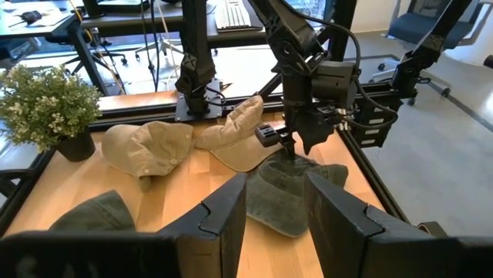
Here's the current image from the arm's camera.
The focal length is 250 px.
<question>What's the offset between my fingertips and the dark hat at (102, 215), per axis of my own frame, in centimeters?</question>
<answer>Left 27.0 cm, down 21.6 cm, forward 26.9 cm.</answer>
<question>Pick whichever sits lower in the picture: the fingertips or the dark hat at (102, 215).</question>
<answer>The dark hat at (102, 215).</answer>
